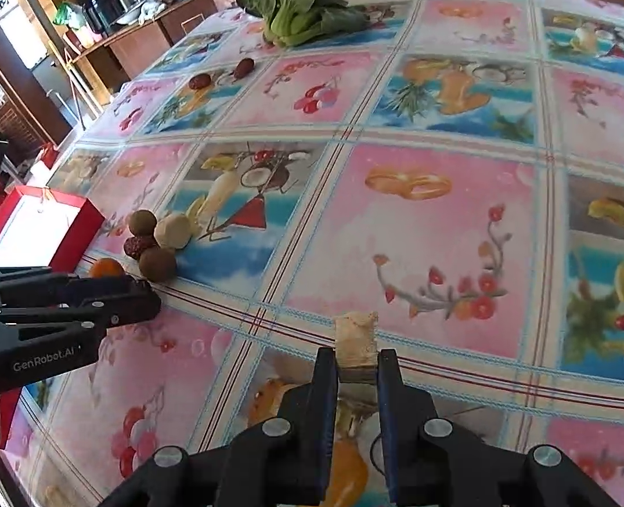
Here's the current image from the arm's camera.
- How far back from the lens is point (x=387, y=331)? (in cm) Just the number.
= 16.5
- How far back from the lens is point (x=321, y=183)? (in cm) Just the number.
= 23.2
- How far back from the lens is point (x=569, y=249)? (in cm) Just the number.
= 15.4
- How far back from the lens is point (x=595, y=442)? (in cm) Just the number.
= 10.2
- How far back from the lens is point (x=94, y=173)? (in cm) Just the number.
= 37.2
